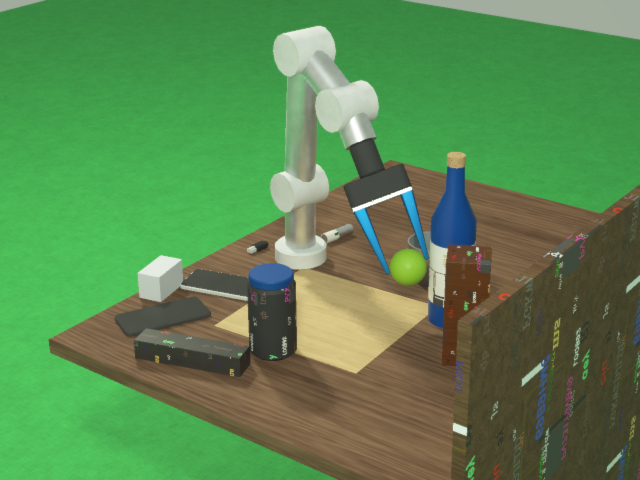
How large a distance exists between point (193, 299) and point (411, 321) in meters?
0.39

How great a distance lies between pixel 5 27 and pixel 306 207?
4.93 m

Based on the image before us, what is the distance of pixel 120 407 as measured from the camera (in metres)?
3.19

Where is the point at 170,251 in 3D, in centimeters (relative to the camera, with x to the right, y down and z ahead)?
(-50.3, 3.9, 406.4)

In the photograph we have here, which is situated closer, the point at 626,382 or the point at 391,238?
the point at 626,382

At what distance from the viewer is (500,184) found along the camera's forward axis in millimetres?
4574

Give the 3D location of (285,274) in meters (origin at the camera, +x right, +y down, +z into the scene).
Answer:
(-0.055, 0.055, 1.925)

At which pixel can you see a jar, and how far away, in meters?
[272,311], 1.918 meters

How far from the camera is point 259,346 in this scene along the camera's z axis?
1.95 metres

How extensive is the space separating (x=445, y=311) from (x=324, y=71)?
475mm

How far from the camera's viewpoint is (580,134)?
5.06 m

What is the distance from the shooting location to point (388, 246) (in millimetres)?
2355

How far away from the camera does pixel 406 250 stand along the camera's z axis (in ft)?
6.67

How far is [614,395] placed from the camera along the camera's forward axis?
195.2 centimetres

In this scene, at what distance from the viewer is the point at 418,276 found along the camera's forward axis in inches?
79.64

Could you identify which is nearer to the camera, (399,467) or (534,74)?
(399,467)

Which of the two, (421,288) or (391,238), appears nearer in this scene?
(421,288)

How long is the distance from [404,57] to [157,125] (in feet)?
4.94
